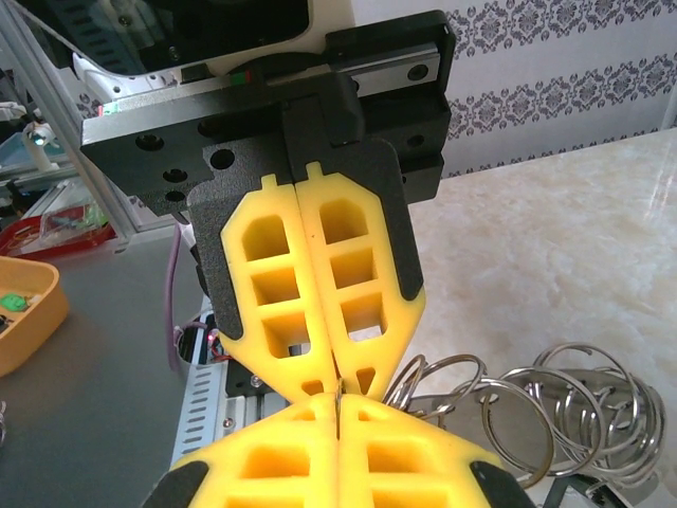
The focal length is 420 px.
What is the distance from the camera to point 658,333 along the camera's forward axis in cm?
40.1

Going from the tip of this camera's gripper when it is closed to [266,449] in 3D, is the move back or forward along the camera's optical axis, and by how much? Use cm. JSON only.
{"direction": "back", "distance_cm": 2.3}

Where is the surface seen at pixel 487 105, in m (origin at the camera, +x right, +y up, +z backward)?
(0.253, 0.261, -0.706)

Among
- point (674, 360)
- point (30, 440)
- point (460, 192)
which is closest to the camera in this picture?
point (674, 360)

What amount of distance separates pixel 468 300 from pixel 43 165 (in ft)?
3.52

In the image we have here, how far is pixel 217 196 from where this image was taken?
103 mm

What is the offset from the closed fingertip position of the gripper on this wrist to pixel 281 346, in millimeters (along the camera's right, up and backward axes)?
(-16, 12, -19)

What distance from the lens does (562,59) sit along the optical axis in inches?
26.62

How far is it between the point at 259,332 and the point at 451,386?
338mm

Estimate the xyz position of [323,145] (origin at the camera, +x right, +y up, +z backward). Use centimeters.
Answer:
(-0.4, 2.8, -10.3)

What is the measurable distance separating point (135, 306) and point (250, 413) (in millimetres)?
269

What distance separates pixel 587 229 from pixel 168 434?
0.55 m

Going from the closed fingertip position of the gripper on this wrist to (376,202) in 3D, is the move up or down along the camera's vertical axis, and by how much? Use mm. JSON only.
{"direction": "up", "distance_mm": 49}

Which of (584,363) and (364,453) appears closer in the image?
(364,453)

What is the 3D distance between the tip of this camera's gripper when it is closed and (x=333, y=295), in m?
0.03

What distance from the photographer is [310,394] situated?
0.340 feet

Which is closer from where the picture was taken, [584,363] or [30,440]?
[584,363]

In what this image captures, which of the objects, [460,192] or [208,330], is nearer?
[208,330]

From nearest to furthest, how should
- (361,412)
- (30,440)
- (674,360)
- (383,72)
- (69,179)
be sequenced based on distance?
(361,412) < (383,72) < (674,360) < (30,440) < (69,179)

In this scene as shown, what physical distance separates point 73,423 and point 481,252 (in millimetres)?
513

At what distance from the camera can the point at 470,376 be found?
403mm

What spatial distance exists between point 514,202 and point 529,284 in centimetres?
17.6

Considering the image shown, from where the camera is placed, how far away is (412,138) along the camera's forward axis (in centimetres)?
13.6

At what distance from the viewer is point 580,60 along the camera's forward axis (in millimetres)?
681

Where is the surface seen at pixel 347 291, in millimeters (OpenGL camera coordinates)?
(2, -8, -102)

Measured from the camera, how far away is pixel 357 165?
102 millimetres

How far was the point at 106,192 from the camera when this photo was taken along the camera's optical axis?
68.9 centimetres
